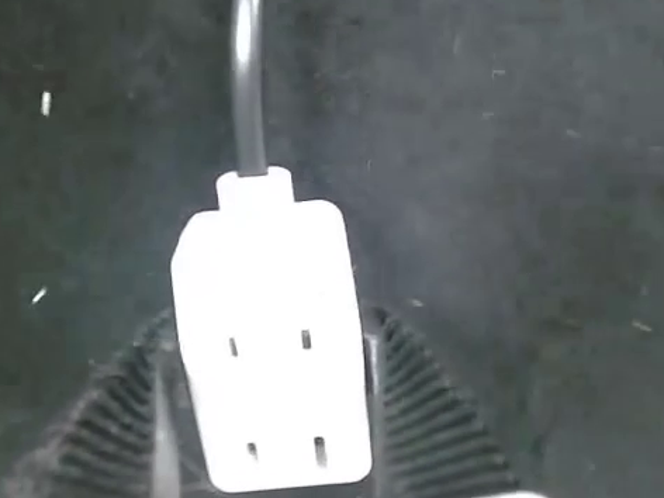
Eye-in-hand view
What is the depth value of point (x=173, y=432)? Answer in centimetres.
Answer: About 9.9 centimetres.
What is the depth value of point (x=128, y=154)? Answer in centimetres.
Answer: About 12.2 centimetres.
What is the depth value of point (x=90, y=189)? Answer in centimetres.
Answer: About 12.3 centimetres.
